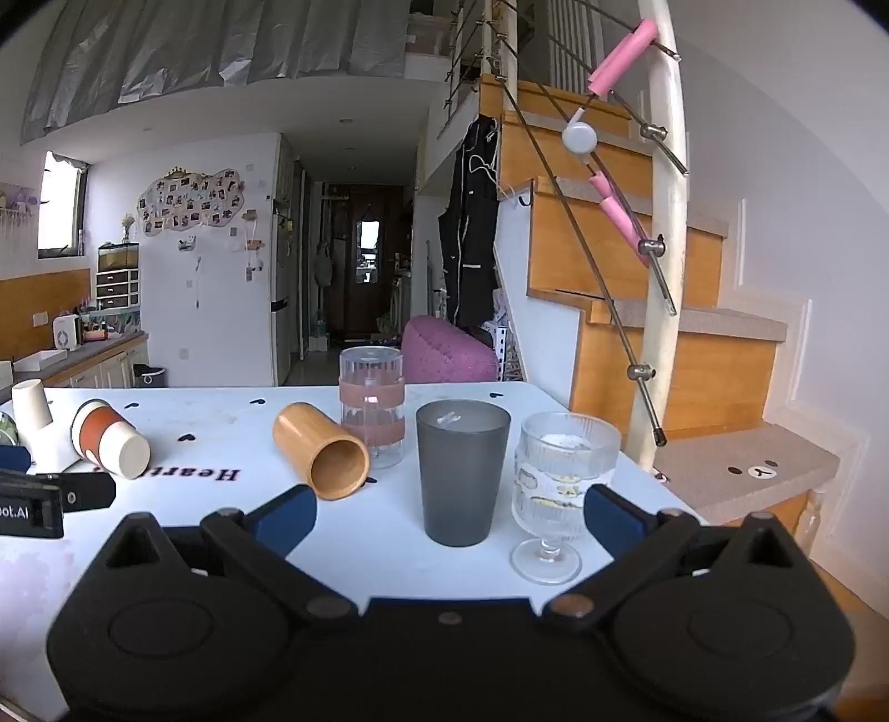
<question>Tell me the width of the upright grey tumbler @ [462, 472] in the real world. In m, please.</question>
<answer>about 0.065 m</answer>
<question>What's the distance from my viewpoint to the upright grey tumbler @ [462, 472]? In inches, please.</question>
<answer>about 12.1 in</answer>
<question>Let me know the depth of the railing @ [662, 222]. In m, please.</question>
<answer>about 0.467 m</answer>
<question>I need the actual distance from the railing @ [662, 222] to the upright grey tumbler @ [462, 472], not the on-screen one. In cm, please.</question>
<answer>about 42.0 cm</answer>
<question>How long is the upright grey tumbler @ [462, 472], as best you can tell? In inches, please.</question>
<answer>about 5.0 in</answer>
